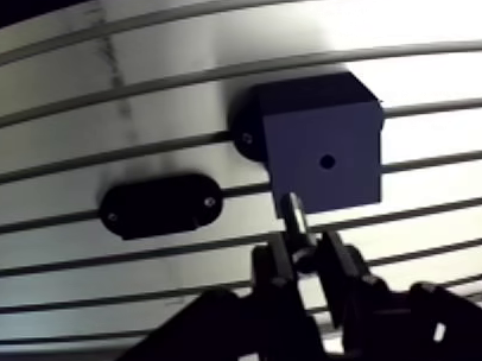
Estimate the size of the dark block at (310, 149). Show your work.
True size ~ 9.5 cm
Edges: (300, 79), (320, 212)
Size in pixels = sqrt((320 - 300)**2 + (212 - 79)**2) = 134 px
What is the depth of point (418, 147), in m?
0.36
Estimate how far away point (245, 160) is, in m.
0.36
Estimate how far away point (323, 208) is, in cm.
30.3
